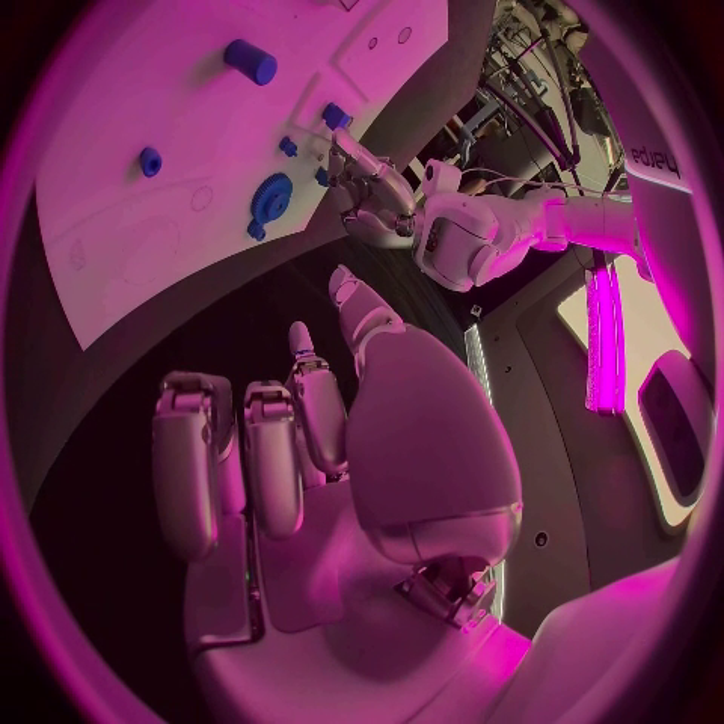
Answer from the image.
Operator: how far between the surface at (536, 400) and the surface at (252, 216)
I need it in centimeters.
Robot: approx 197.2 cm
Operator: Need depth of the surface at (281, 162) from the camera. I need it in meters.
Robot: That's 0.185 m.
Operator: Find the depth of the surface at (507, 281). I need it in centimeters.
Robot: It's roughly 220.7 cm from the lens.
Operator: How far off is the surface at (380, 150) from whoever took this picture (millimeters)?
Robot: Somewhere near 342 mm.
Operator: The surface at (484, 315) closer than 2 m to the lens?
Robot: No.
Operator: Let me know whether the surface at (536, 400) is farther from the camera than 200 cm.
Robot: No.
